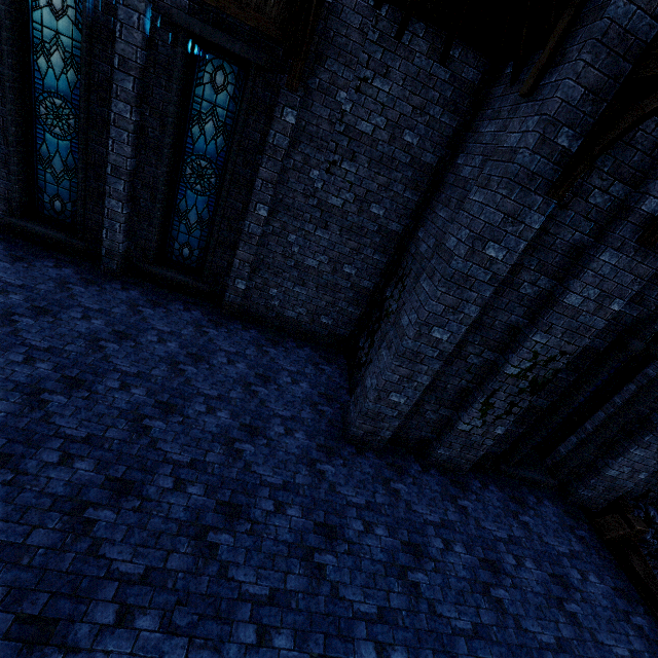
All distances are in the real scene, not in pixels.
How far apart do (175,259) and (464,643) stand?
9.35 metres

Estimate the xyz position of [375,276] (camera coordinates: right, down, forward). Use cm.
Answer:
(119, -135, 837)

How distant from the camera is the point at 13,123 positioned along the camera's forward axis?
6.75 m

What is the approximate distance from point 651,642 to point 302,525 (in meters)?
6.38

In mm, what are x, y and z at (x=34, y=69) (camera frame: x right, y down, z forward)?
(-5879, -5181, 6566)

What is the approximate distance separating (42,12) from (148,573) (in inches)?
379

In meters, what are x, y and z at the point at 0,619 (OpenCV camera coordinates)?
(-3.09, 2.74, 3.10)

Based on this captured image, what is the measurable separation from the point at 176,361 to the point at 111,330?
147 cm

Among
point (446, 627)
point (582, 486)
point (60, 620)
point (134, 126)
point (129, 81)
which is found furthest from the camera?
point (582, 486)

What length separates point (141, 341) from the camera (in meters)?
6.77

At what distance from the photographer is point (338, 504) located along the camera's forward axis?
5.46 meters

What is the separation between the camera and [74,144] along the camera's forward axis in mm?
7227

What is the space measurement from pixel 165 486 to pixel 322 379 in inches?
164

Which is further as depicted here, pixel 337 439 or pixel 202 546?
pixel 337 439

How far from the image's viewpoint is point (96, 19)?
237 inches

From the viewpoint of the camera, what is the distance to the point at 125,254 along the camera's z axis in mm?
8219

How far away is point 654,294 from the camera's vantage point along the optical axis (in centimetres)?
540

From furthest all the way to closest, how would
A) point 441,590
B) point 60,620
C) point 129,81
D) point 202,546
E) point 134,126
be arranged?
point 134,126
point 129,81
point 441,590
point 202,546
point 60,620

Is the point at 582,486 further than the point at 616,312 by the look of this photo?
Yes

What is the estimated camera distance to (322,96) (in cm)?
648

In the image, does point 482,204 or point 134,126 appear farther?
point 134,126

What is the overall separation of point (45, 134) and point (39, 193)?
137cm

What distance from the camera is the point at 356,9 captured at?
19.2 ft
